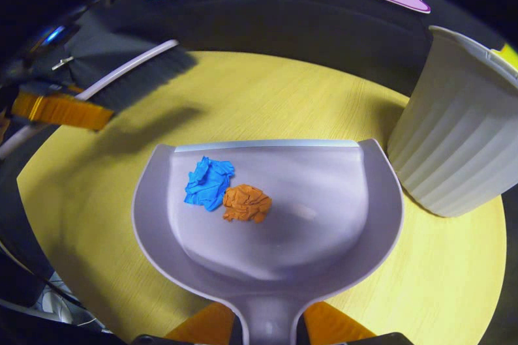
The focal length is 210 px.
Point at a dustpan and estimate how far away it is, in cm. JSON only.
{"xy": [268, 267], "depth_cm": 15.5}
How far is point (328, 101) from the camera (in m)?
0.279
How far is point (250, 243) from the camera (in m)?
0.165
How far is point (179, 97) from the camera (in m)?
0.284
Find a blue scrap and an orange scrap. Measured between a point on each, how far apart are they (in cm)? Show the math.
Blue scrap: pixel (210, 177), depth ≈ 17.9 cm
Orange scrap: pixel (248, 203), depth ≈ 17.6 cm
Difference across the image ≈ 4.3 cm
Depth difference = 17.9 - 17.6 = 0.3 cm
Distance = sqrt(difference across the image^2 + depth difference^2) = sqrt(4.3^2 + 0.3^2) = 4.3 cm
